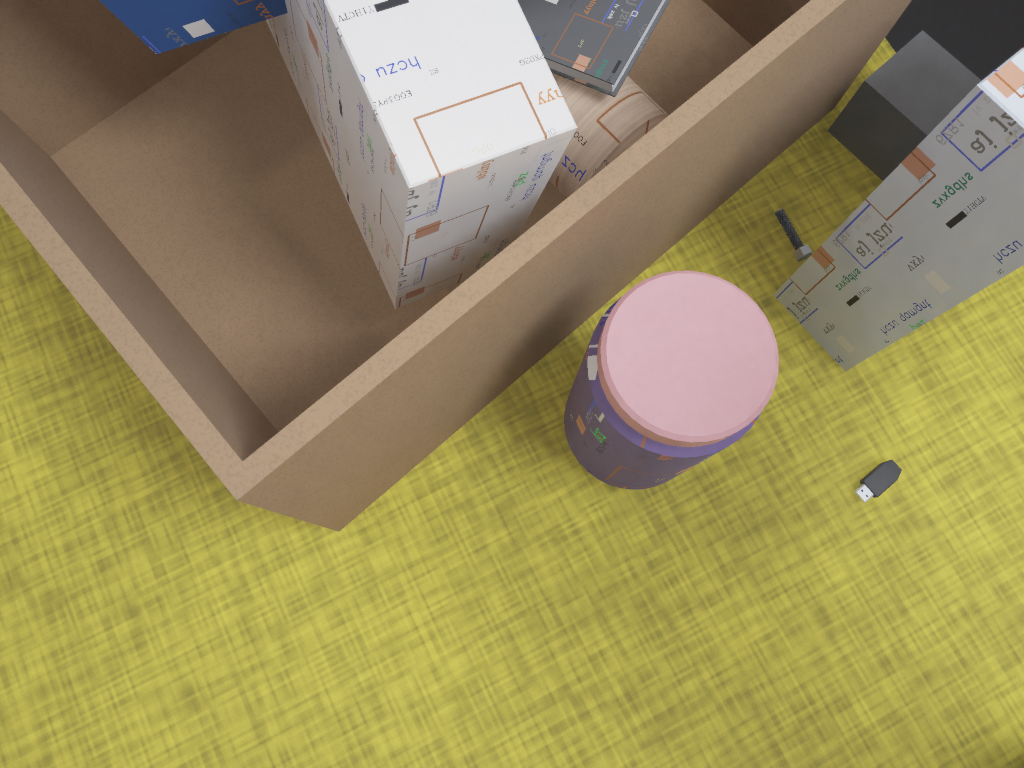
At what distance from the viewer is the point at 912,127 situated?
43.2cm

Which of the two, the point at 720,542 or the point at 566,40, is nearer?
the point at 566,40

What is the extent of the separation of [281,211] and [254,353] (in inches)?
3.51

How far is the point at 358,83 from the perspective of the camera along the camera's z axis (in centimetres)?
25.5

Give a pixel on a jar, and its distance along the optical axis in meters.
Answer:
[669,379], 0.297 meters

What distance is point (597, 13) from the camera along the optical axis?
391 mm

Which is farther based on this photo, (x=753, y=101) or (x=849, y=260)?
(x=849, y=260)

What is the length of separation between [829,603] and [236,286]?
1.235 feet

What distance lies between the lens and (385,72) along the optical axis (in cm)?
25.1

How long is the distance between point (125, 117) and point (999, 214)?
0.471 m

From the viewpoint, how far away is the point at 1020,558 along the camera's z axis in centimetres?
42.1

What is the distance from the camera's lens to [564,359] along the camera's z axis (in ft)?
1.457

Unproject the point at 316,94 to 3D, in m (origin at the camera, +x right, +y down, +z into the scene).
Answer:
(-0.090, -0.133, 0.352)

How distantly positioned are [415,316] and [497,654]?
0.631 ft

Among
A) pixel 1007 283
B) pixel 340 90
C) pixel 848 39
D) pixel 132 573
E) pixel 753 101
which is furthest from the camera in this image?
pixel 1007 283

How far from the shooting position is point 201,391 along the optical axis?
0.292 meters

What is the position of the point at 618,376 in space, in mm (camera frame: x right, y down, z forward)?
(41, -3, 297)

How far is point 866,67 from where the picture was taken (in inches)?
19.56

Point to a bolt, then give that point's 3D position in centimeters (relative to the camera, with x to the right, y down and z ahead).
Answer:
[793, 236], at (16.8, -8.8, 45.9)
